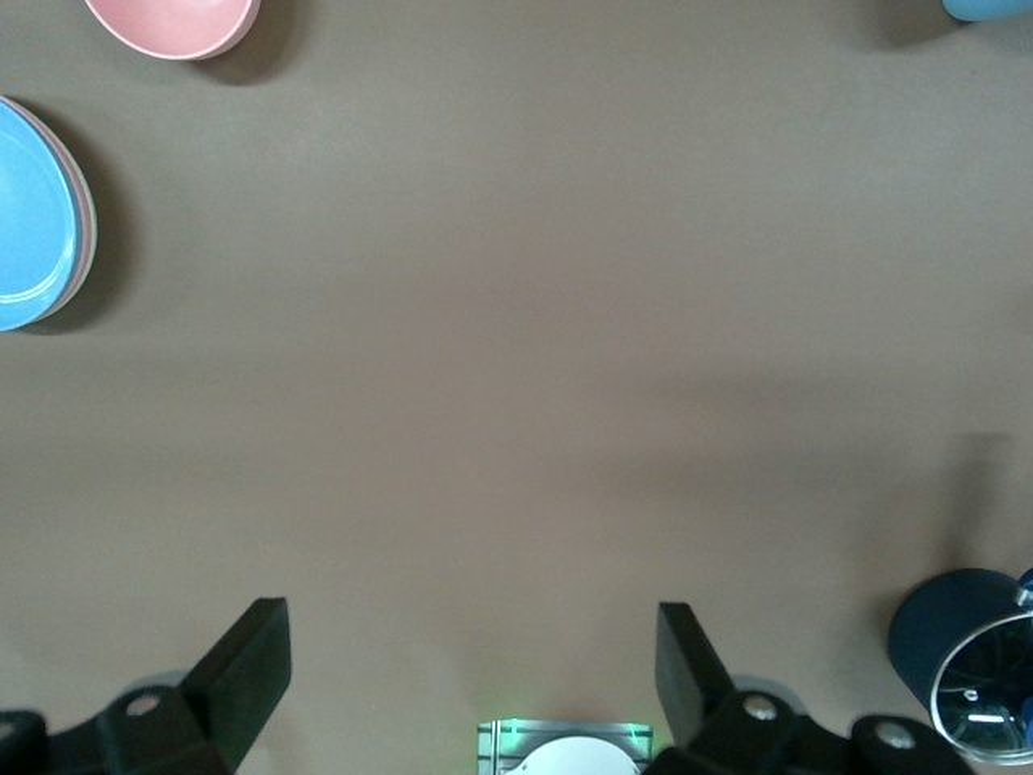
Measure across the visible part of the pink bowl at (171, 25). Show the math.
Actual size ≈ 10.4 cm
Edges: (107, 30), (249, 30)
Size in pixels = 249 - 107 = 142 px
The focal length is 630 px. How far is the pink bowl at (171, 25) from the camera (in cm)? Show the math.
Depth = focal length × actual size / size in pixels = 630 × 10.4 / 142 = 46.1 cm
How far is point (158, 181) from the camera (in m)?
0.54
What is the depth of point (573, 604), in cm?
64.5
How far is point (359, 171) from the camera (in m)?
0.54
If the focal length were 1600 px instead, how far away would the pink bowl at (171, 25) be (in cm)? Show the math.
Depth = focal length × actual size / size in pixels = 1600 × 10.4 / 142 = 117.2 cm
